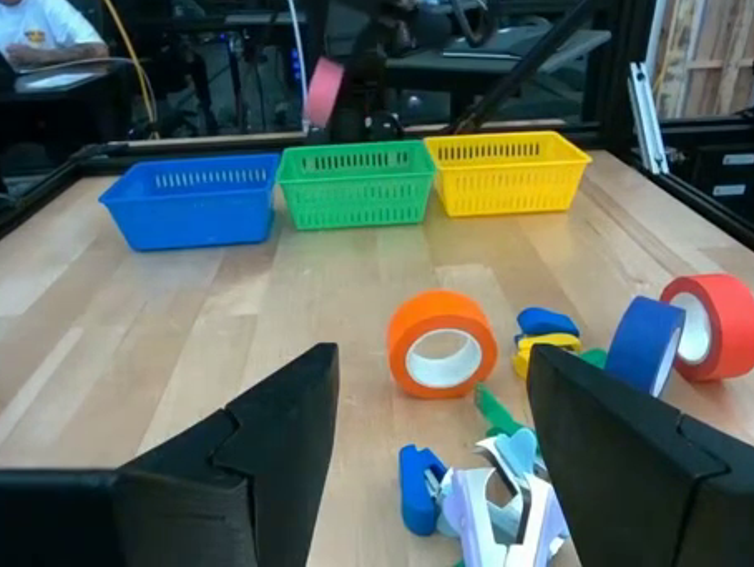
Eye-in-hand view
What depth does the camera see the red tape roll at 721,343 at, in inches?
11.5 inches
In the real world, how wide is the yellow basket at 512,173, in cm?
14.2 centimeters
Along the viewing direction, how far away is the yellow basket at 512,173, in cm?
51.7 centimeters
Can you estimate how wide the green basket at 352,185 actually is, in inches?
5.4 inches
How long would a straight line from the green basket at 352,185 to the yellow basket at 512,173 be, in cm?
15.4 centimeters
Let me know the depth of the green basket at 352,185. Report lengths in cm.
49.7 centimeters
